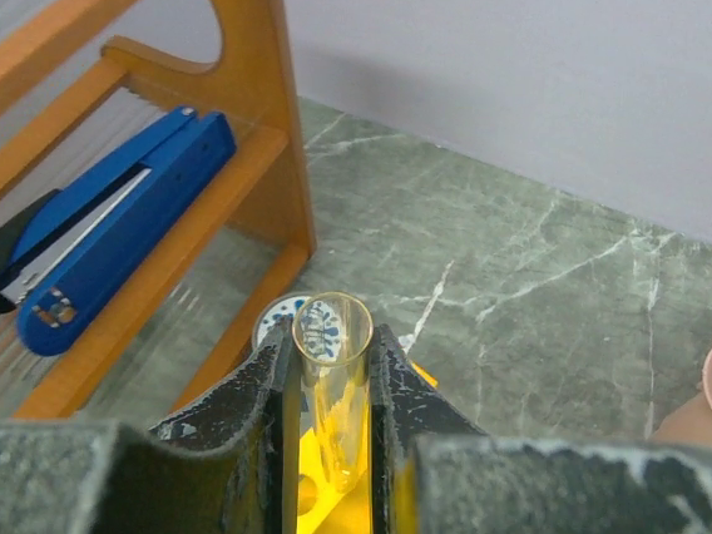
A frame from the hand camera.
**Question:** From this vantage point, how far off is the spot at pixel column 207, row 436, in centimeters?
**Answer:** approx. 7.4 centimeters

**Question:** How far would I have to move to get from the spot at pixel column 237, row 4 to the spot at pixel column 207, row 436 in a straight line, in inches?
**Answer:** approx. 9.7 inches

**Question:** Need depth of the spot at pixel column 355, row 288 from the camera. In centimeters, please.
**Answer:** approx. 45.5 centimeters

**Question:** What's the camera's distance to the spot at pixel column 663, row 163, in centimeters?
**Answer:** approx. 43.7 centimeters

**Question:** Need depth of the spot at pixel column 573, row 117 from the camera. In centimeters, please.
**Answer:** approx. 44.4 centimeters

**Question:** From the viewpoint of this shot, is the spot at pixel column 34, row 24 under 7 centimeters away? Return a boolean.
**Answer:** false

